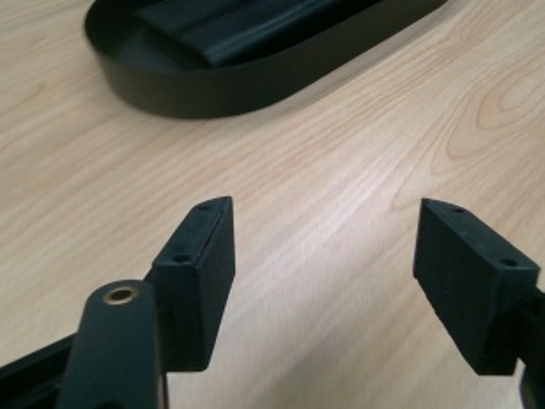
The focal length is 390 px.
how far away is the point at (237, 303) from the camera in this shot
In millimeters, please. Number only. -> 149
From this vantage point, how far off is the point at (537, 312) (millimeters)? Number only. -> 67
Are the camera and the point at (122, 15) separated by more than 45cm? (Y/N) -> N
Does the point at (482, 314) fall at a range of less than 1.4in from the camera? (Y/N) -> N
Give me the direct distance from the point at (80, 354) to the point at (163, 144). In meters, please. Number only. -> 0.165
